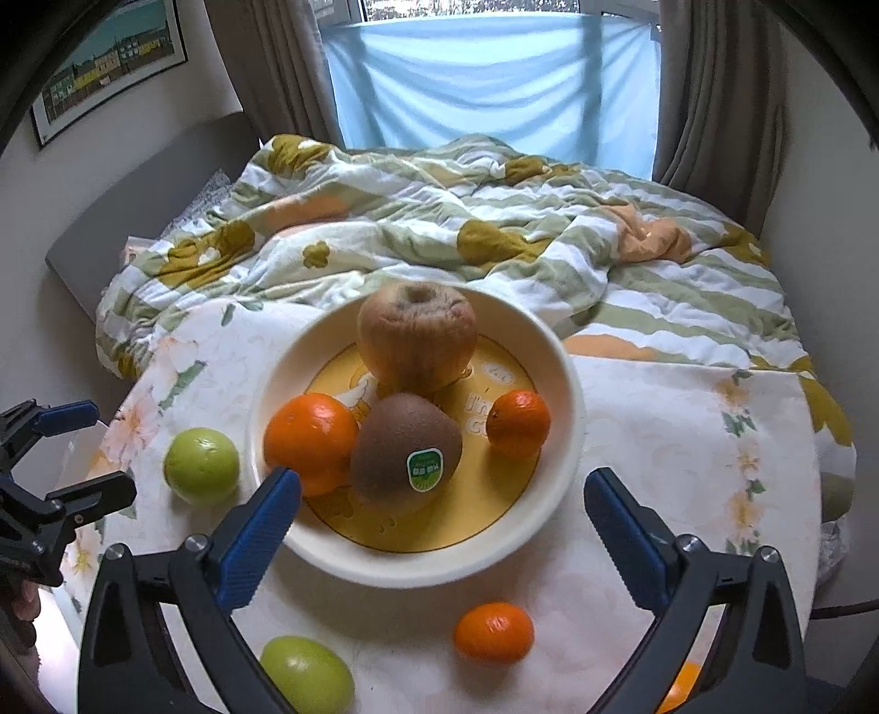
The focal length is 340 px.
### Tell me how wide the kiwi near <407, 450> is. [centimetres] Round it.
5 cm

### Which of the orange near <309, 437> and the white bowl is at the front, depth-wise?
the orange

